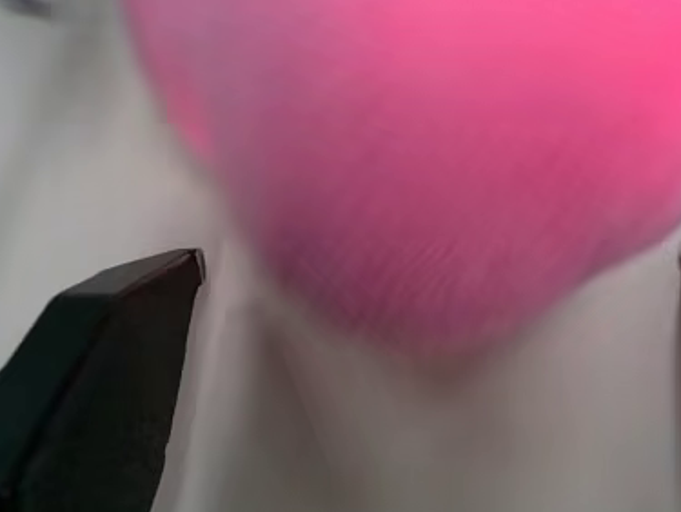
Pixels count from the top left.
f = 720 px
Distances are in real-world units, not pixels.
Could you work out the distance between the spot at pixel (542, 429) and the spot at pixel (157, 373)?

The 3D distance between the spot at pixel (542, 429) and the spot at pixel (157, 373) comes to 5.2 cm.

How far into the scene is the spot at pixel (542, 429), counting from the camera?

From the lens, the spot at pixel (542, 429) is about 9.9 cm away.

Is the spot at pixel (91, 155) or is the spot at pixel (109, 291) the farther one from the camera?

Between the spot at pixel (91, 155) and the spot at pixel (109, 291), the more distant from the lens is the spot at pixel (91, 155).

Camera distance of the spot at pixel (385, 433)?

From the viewpoint of this photo, the spot at pixel (385, 433) is 10.2 cm away.

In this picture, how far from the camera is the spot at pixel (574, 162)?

The z-distance from the camera to the spot at pixel (574, 162) is 6.0 cm.

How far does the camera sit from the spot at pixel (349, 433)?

In camera coordinates, the spot at pixel (349, 433) has a depth of 10.3 cm.

